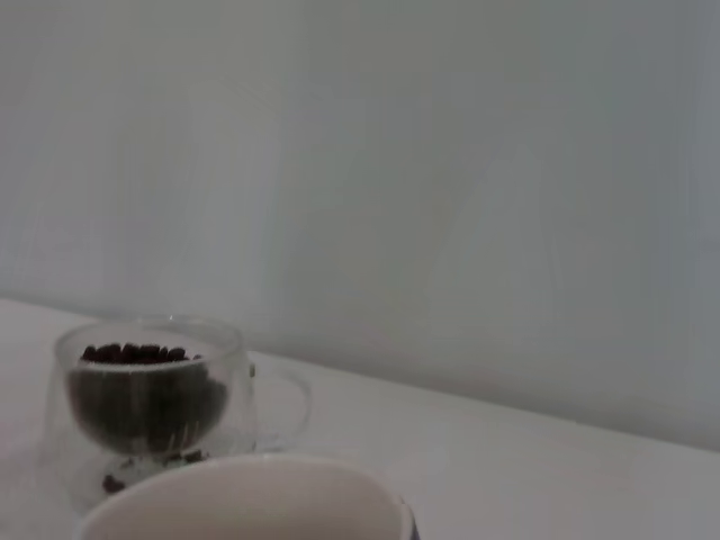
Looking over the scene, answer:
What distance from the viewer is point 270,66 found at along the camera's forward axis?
50.5 cm

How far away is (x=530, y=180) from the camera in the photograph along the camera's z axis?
462 millimetres

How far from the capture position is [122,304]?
23.43 inches

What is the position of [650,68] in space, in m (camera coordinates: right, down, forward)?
(0.171, -0.123, 0.415)

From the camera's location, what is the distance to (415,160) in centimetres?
48.8

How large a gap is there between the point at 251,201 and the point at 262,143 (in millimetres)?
47

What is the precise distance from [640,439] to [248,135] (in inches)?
13.93

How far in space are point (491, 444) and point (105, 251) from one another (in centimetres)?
36.0

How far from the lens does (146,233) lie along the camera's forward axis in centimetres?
57.0

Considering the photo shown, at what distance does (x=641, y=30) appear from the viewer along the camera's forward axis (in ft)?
1.36

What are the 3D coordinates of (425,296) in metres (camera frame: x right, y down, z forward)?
(0.044, 0.019, 0.512)

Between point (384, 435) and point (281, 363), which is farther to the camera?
point (281, 363)

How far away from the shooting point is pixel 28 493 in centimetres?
35.4

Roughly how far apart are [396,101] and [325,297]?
6.29 inches

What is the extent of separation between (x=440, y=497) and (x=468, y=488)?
0.067 ft

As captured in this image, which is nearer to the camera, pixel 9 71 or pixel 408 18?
pixel 408 18

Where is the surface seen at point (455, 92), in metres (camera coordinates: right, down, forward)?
(0.060, -0.122, 0.468)

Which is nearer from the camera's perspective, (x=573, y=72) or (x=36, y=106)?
(x=573, y=72)

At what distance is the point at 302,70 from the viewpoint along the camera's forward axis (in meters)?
0.50

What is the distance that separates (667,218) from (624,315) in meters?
0.07

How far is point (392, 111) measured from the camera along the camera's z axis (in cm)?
48.5
